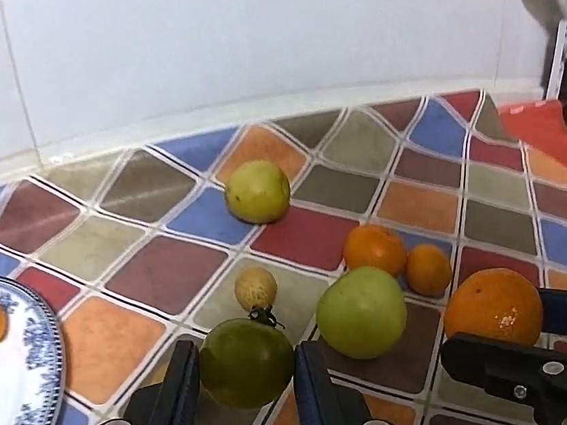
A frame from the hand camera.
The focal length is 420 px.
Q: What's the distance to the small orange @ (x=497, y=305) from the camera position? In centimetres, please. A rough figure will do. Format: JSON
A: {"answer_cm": 13}
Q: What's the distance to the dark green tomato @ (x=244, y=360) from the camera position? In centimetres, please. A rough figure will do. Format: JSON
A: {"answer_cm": 11}
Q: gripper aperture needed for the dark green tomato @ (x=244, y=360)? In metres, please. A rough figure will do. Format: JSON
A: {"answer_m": 0.03}
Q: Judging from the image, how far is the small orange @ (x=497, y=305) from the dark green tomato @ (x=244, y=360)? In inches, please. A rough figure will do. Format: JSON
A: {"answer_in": 4}
